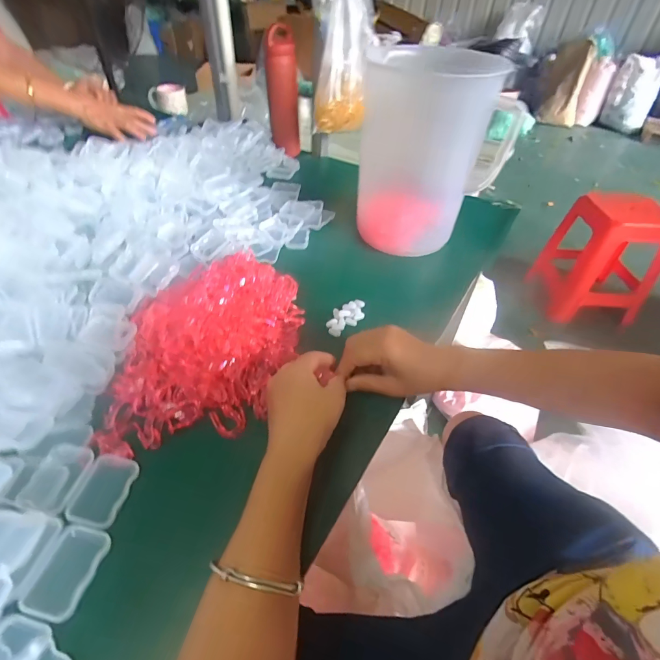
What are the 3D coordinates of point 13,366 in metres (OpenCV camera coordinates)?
(-0.303, 0.035, 0.355)

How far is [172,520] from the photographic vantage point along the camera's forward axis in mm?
475

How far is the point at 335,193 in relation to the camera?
0.858 m

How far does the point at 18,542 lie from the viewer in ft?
0.902

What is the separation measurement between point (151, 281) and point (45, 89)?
69.7cm

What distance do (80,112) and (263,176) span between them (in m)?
0.484

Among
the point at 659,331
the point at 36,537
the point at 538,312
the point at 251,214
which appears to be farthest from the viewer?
the point at 538,312

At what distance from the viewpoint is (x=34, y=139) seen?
2.846 feet

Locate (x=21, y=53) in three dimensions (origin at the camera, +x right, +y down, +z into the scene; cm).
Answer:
(-87.9, -78.7, 105.5)

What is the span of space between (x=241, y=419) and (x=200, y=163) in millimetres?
552

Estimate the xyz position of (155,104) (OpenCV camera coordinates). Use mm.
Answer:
(-633, -819, 1345)

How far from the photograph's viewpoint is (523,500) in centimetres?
50.5

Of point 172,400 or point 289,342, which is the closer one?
point 172,400

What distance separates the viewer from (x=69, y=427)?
350 millimetres

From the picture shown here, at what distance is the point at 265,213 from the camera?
0.655m

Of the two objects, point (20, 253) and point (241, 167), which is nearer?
point (20, 253)

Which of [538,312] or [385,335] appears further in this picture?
[538,312]

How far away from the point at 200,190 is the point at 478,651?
2.310 ft

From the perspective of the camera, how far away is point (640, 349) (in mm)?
1604

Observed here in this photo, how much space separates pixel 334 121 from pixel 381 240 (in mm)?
329

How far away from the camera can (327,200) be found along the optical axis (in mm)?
852

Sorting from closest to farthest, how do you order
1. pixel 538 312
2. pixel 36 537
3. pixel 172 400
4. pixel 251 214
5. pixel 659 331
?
pixel 36 537, pixel 172 400, pixel 251 214, pixel 659 331, pixel 538 312

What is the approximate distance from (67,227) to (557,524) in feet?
2.497
